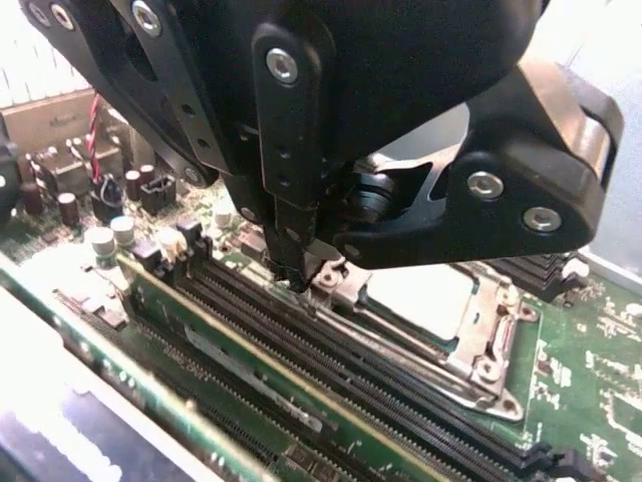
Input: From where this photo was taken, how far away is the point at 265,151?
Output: Estimated at 8.3 cm.
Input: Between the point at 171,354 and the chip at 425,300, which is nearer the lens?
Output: The point at 171,354.
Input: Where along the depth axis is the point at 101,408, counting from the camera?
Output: 4.8 cm.
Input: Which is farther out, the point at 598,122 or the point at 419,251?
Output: The point at 419,251 is the more distant one.
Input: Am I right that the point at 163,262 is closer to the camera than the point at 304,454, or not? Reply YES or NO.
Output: NO.
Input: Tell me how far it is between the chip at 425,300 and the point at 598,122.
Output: ~10.0 cm
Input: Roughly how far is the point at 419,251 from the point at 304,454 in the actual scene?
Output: Roughly 6.9 cm.
